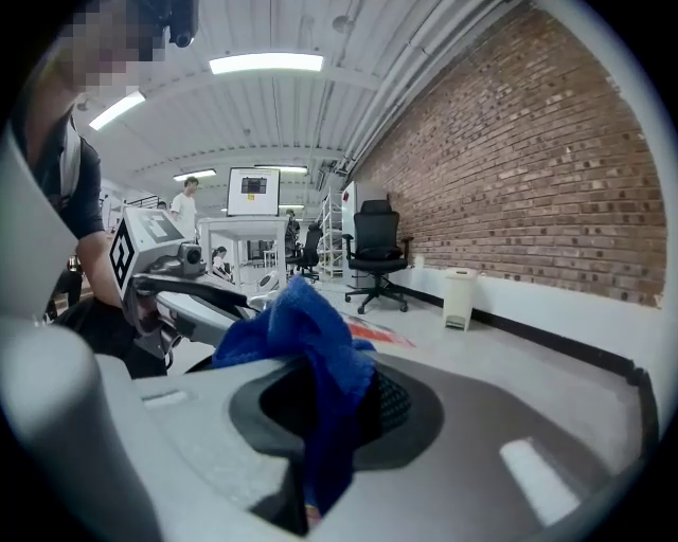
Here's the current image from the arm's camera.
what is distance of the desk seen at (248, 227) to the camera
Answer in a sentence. In camera coordinates, the desk seen at (248, 227) has a depth of 93.4cm.
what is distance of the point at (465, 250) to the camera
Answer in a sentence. In camera coordinates, the point at (465, 250) has a depth of 115.1cm.
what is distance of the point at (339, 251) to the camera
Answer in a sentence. In camera coordinates, the point at (339, 251) has a depth of 359.0cm.
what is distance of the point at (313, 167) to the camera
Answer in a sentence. In camera coordinates, the point at (313, 167) has a depth of 375.3cm.
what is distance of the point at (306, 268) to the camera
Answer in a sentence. In camera coordinates, the point at (306, 268) has a depth of 290.9cm.
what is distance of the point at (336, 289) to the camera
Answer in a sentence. In camera coordinates, the point at (336, 289) has a depth of 224.4cm.
